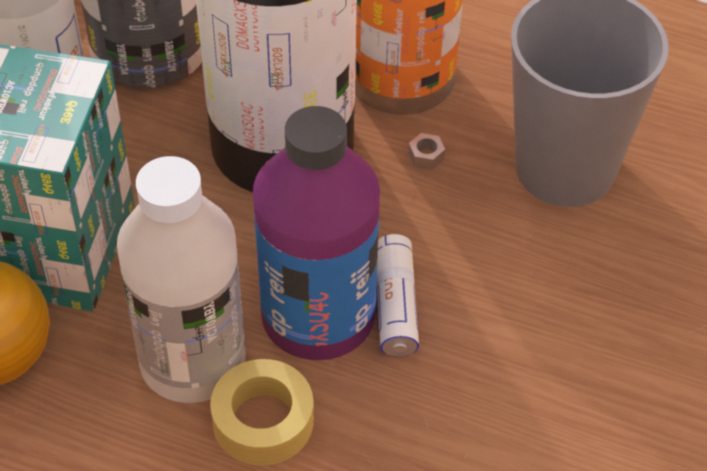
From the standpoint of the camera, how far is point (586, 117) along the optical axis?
0.81 metres

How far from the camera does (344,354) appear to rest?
81.9 centimetres

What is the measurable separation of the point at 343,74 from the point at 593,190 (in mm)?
165

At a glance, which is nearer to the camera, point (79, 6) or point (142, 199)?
point (142, 199)

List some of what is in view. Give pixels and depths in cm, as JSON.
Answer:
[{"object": "cup", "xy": [572, 125], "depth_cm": 81.6}, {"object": "bottle", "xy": [181, 283], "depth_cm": 71.6}]

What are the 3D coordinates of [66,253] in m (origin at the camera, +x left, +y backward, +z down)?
(0.153, -0.795, 0.010)

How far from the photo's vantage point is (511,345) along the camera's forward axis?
82.5cm

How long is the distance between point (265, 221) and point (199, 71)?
9.42 inches

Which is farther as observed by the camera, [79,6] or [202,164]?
[79,6]

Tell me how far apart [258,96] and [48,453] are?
0.731 feet

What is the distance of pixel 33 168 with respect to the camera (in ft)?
2.43

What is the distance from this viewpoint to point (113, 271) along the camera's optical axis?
0.85 metres

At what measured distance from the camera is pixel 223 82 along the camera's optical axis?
0.83m

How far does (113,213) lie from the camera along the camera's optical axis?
843mm

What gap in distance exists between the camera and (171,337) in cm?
75.0

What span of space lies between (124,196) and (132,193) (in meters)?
0.01

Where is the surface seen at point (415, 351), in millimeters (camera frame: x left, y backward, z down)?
(-34, -815, 64)

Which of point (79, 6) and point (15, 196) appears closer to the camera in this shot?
point (15, 196)
